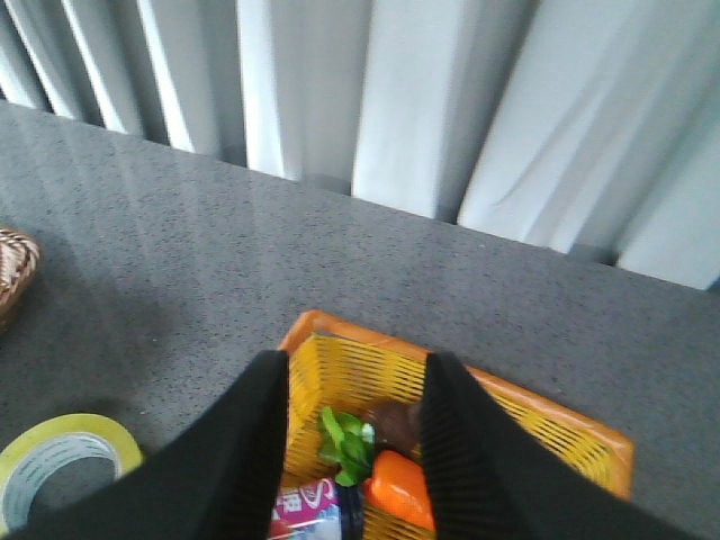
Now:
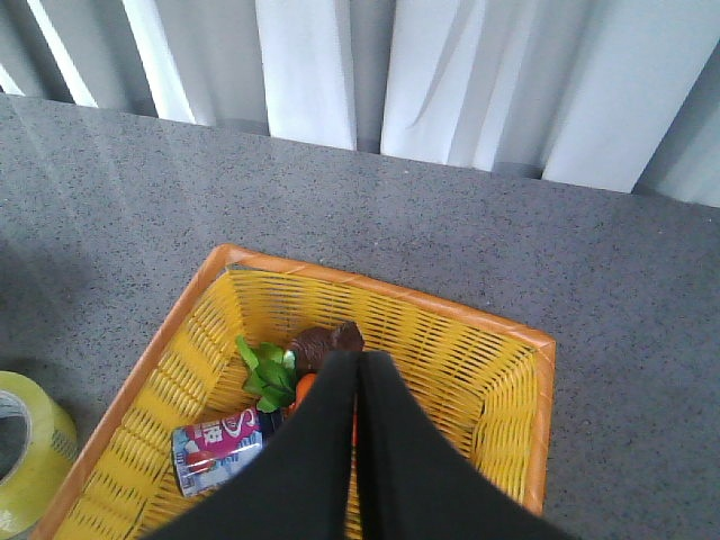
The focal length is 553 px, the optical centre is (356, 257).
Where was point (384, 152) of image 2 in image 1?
[461, 223]
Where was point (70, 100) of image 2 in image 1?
[167, 142]
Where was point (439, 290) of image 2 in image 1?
[510, 372]
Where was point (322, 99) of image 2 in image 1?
[409, 170]
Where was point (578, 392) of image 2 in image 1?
[647, 495]
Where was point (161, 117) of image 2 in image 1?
[252, 168]
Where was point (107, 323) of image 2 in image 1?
[189, 371]
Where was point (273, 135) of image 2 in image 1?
[355, 196]
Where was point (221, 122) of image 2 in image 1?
[306, 177]
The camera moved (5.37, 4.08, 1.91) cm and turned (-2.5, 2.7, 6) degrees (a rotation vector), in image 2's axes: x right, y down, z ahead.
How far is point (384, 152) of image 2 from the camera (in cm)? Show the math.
In image 1: (461, 223)
Lens distortion: small
Without the rotation = (461, 223) rotated by (2.5, -2.7, -6) degrees = (429, 190)
Parallax in x = 429 - 384 = 45 px
Pixels from centre = 429 - 356 = 73 px
Depth = (focal length · move right - pixels from centre · move ahead) / parallax = (553 · 5.37 - 73 · 1.91) / 45 = (2969.61 - 139.43) / 45 = 2830.18 / 45 = 62.9 cm
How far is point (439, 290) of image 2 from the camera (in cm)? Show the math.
In image 1: (510, 372)
Lens distortion: small
Without the rotation = (510, 372) rotated by (2.5, -2.7, -6) degrees = (491, 331)
Parallax in x = 491 - 439 = 52 px
Pixels from centre = 491 - 356 = 135 px
Depth = (focal length · move right - pixels from centre · move ahead) / parallax = (553 · 5.37 - 135 · 1.91) / 52 = (2969.61 - 257.85) / 52 = 2711.76 / 52 = 52.1 cm
